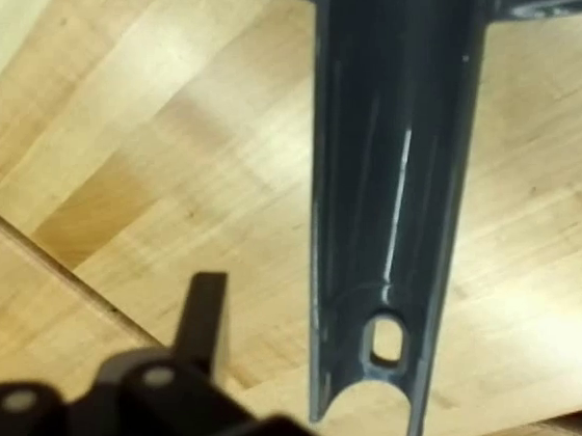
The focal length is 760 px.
Camera-to-pixel column 546, row 208 range?
A: 43.8 cm
B: 25.0 cm
B
Work out whether pixel column 214, row 308 or pixel column 256, row 197 is the more distant one.
A: pixel column 214, row 308
B: pixel column 256, row 197
B
What's the distance to pixel column 469, row 175 from the camera position?
A: 25.2 cm
B: 150.1 cm
C: 82.8 cm
D: 45.6 cm
A
Estimate the true distance between pixel column 288, row 6 and pixel column 469, row 175.
A: 13.1 cm
B: 8.1 cm
C: 5.0 cm
D: 3.1 cm
B
Pixel column 508, row 351 and pixel column 239, row 101: which one is nearer to the camera?
A: pixel column 508, row 351
B: pixel column 239, row 101
B
Estimate how far from the lens pixel column 288, row 6 is.
A: 33.3 cm
B: 23.2 cm
B
Let me check the distance from pixel column 239, row 101 to pixel column 546, row 208.
A: 10.9 cm
B: 18.2 cm
C: 3.9 cm
D: 6.5 cm
A
